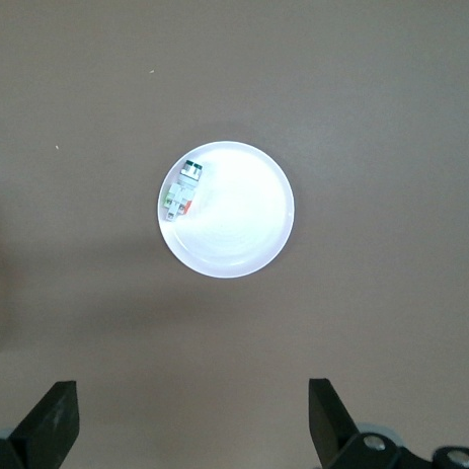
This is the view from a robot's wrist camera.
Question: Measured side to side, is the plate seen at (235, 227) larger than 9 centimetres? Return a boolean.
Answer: True

